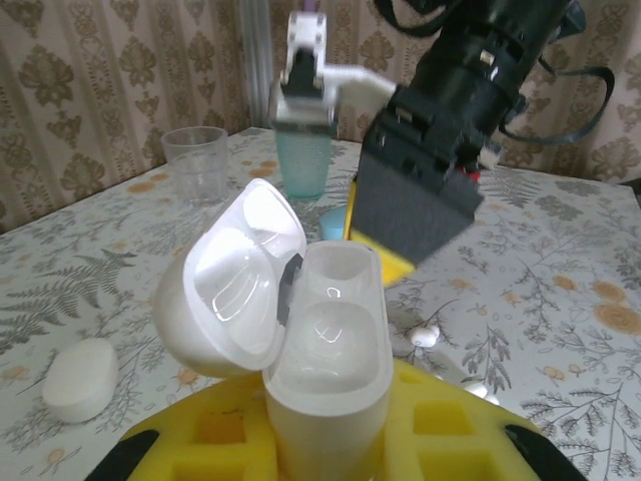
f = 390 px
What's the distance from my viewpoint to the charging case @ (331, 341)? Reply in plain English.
The camera sees the charging case @ (331, 341) at a depth of 6.9 centimeters.
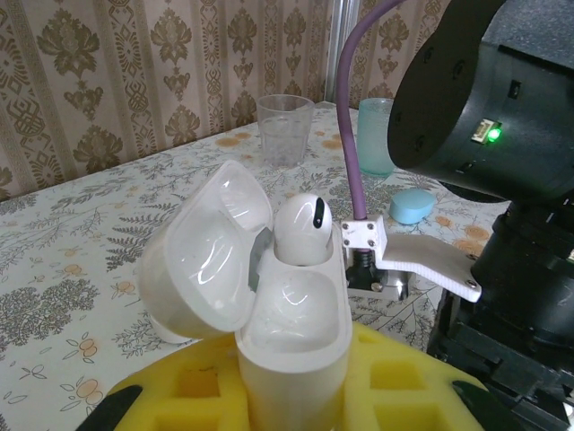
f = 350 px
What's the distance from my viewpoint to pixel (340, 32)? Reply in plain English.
The camera sees pixel (340, 32) at a depth of 77.9 centimeters.
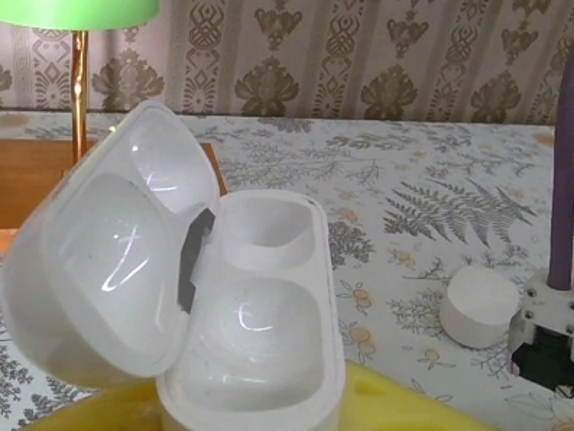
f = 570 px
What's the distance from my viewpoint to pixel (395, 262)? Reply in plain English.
The camera sees pixel (395, 262) at a depth of 41.3 centimeters.
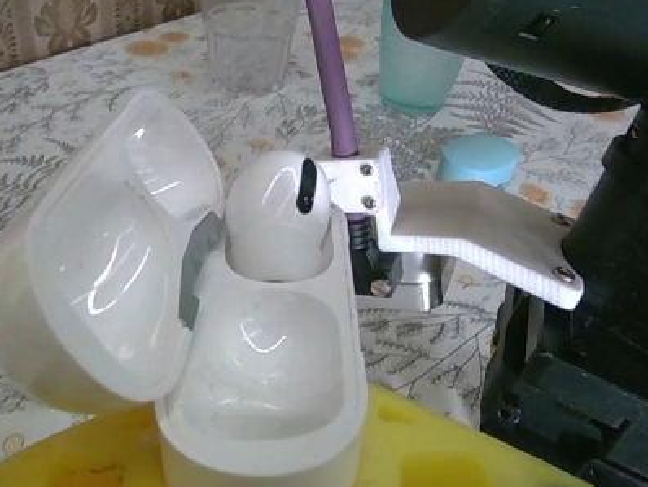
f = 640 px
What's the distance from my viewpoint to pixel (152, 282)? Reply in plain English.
The camera sees pixel (152, 282) at a depth of 6.8 centimeters.
